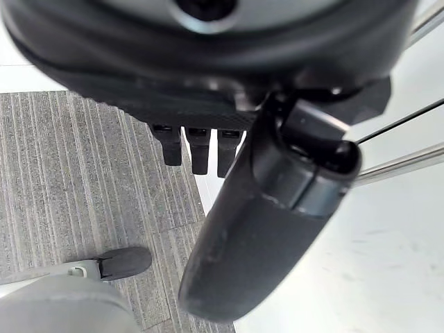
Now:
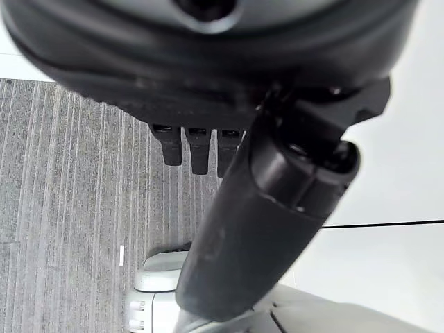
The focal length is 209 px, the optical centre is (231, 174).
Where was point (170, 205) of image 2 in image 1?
[79, 214]
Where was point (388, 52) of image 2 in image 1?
on the gripper
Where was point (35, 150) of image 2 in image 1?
out of view
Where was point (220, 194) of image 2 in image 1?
on the gripper
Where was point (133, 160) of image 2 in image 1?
[22, 173]
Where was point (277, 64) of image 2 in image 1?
on the gripper
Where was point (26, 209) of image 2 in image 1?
out of view
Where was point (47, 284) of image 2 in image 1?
out of view
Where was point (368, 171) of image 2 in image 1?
hidden
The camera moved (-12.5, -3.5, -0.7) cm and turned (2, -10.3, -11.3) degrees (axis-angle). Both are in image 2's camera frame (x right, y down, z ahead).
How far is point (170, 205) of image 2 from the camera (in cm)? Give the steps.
Same point in image 1: (79, 214)
Lens distortion: small
With the camera's turn undone = (79, 214) rotated by (-2, 10.3, 11.3) degrees = (125, 193)
Parallax in x = 125 - 170 = -45 px
Pixels from centre = 125 - 231 = -106 px
Depth = (focal length * move right - pixels from centre * move ahead) / parallax = (209 * (-12.5) - (-106) * (-0.7)) / (-45) = (-2612.5 - 74.2) / (-45) = -2686.7 / (-45) = 59.7 cm
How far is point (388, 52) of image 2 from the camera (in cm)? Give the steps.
Same point in image 1: it moves with the camera, so can't triangulate
Depth ≈ 4.5 cm
